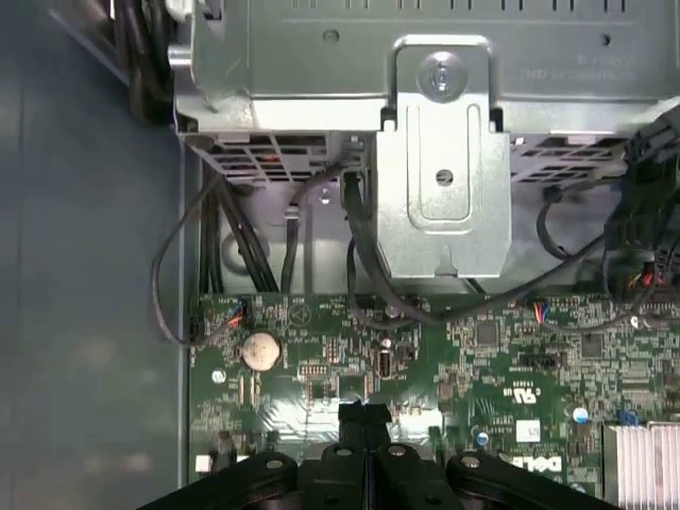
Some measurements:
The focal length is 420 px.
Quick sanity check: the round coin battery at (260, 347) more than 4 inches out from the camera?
yep
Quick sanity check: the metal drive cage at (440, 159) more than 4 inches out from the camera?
yep
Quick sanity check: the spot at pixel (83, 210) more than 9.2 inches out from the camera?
nope
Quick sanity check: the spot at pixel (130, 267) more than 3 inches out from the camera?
yep
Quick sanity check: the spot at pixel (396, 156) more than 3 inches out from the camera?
yep
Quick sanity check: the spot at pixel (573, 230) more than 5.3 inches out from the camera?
yep
